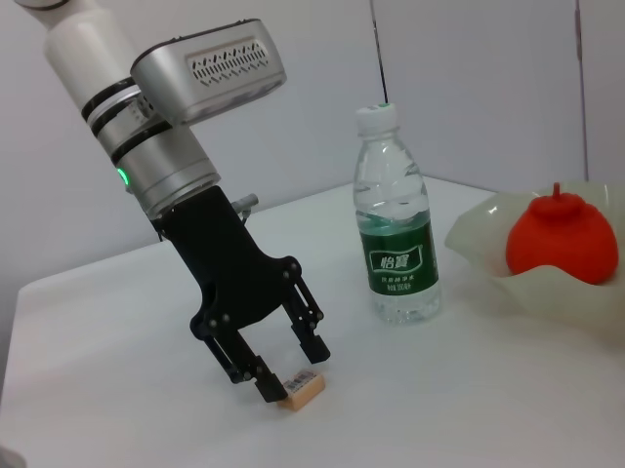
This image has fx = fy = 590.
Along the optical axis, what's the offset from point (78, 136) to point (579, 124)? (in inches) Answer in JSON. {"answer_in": -7.0}
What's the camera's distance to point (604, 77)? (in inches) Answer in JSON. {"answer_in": 22.8}
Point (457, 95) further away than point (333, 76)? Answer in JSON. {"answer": false}
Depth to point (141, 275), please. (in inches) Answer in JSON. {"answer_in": 29.4}
